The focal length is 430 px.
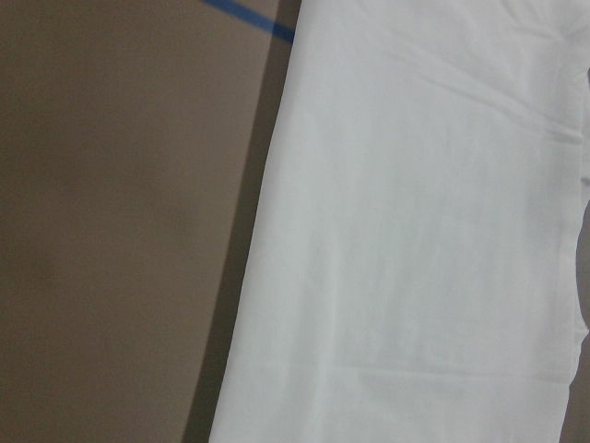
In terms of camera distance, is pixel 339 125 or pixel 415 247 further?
pixel 415 247

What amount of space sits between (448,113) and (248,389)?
0.826 ft

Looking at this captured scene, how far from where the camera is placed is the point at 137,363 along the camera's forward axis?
0.778ft

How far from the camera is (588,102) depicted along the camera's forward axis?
16.45 inches

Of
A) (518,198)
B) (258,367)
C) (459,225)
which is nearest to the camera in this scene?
(258,367)

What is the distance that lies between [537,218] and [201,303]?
11.94 inches

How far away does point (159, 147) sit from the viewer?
0.804 feet

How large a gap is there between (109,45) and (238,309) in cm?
16.6

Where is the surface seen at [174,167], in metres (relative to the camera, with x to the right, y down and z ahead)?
(-0.070, -0.033, 0.248)

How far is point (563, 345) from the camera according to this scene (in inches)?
15.44

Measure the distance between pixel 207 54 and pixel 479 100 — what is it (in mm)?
226

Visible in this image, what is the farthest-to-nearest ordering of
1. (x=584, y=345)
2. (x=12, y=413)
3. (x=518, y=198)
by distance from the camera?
(x=584, y=345) → (x=518, y=198) → (x=12, y=413)

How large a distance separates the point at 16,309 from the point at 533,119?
41.3 centimetres

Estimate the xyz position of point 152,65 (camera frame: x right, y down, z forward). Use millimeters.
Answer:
(-82, -91, 245)

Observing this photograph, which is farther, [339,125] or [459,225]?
[459,225]

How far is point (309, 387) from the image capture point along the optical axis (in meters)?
0.277

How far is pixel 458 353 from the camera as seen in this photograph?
1.106 feet

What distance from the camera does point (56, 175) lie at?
0.223 meters

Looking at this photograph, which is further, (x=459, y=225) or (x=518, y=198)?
(x=518, y=198)

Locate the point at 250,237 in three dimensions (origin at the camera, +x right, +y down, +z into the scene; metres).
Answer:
(-0.028, 0.008, 0.267)

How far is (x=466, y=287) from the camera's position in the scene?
1.123 ft

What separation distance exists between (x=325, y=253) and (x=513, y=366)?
0.681ft

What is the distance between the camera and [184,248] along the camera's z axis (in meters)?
0.250
